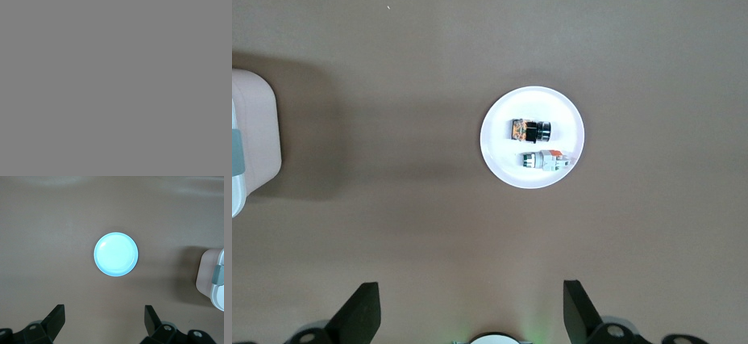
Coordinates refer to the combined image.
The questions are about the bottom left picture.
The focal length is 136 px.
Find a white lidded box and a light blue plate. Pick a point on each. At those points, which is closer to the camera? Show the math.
White lidded box: pixel (213, 281), depth ~ 44.4 cm
Light blue plate: pixel (116, 254), depth ~ 58.5 cm
Compare the depths: 44.4 < 58.5
Closer: white lidded box
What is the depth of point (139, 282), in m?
0.60
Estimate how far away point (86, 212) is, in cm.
57.7
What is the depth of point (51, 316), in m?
0.12
